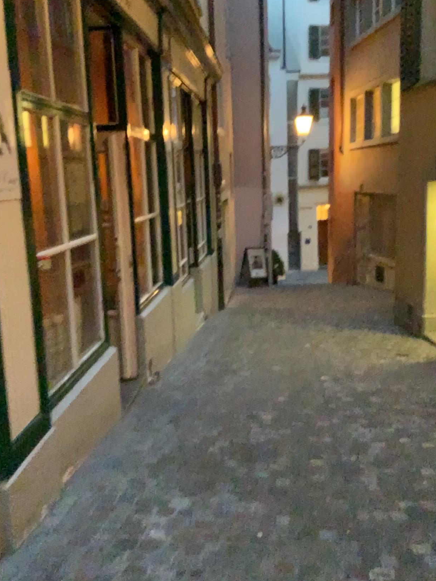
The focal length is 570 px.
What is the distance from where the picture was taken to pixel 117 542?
245 cm

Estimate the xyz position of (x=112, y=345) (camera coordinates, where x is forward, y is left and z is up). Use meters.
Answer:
(4.60, 0.85, -0.44)

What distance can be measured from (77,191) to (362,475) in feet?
7.89

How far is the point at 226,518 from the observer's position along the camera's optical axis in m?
2.67

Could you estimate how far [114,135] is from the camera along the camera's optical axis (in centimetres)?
471

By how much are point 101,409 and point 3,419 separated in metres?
1.47

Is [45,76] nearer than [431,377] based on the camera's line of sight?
Yes

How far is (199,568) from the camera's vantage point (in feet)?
7.49

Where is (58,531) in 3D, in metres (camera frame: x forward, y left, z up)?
(2.51, 0.69, -1.04)

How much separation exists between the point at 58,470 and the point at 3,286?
1.09m

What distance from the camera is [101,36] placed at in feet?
14.4

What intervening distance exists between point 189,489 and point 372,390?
2.30 m

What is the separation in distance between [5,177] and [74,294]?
1.31 m

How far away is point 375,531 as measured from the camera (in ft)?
8.50

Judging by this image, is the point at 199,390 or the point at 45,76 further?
the point at 199,390

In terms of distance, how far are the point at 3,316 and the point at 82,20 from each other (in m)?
2.31

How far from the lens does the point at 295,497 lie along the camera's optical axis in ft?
9.55

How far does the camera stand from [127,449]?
351cm

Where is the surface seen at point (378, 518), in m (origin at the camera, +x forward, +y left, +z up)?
(2.71, -0.75, -1.07)

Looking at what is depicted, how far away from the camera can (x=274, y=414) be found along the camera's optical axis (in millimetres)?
4216
